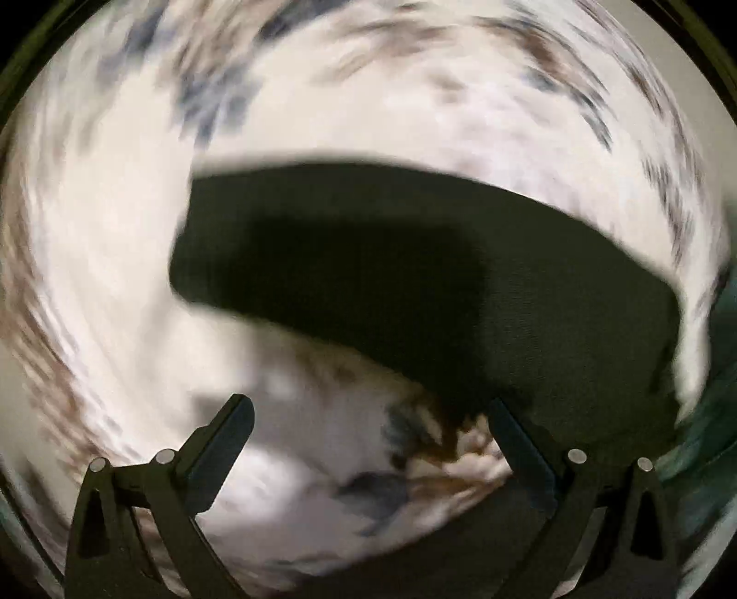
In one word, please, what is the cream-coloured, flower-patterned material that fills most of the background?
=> Fabric
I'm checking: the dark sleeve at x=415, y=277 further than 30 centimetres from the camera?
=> No
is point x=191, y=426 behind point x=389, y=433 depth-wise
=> No
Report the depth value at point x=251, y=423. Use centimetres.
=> 10.0 centimetres
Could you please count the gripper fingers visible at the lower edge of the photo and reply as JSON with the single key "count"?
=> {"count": 2}
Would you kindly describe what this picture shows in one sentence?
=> A close-up view from a gripper shows a long piece of dark cloth lying on cream fabric with a blue, brown and pinkish floral print, with the gripper's dark fingers at the bottom.
